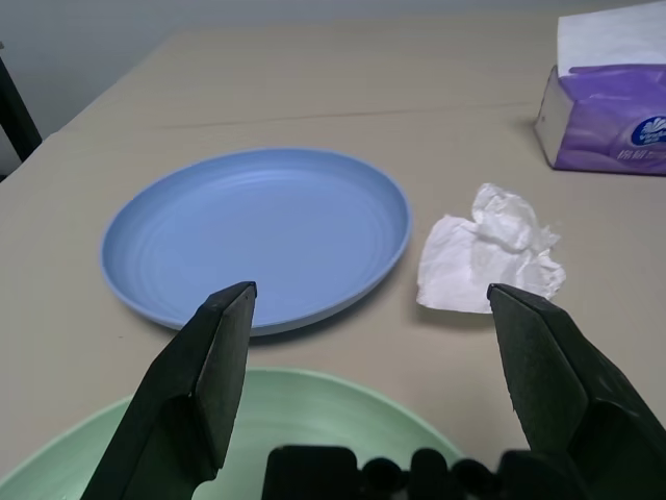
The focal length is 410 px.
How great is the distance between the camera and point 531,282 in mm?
200

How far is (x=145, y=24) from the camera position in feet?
3.510

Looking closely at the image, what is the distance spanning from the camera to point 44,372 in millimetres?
202

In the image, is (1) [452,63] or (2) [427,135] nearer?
(2) [427,135]

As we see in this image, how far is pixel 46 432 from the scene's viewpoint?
0.581ft

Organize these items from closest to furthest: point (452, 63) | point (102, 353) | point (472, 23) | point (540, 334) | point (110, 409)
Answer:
1. point (540, 334)
2. point (110, 409)
3. point (102, 353)
4. point (452, 63)
5. point (472, 23)

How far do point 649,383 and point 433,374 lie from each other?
3.77 inches

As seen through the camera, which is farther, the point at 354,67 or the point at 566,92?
the point at 354,67

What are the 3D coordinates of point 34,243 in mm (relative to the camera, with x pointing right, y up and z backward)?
(-215, 6, -290)

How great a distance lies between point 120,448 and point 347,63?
0.642 meters

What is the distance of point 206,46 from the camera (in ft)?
2.547

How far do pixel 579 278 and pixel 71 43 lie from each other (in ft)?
4.664

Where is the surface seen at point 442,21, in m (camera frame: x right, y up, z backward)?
(0.224, 0.475, -0.833)

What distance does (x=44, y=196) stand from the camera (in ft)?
1.129

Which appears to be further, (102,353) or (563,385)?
(102,353)

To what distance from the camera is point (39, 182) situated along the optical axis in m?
0.366

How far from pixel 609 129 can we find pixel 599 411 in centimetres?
29.5

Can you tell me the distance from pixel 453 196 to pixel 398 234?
0.278 feet

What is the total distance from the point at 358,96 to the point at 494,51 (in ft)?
0.946

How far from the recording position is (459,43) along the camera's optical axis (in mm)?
687

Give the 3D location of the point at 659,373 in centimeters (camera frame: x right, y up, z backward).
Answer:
(14.9, -5.5, -18.5)

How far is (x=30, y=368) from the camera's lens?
205 mm

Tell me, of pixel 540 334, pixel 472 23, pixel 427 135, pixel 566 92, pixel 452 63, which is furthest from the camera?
pixel 472 23
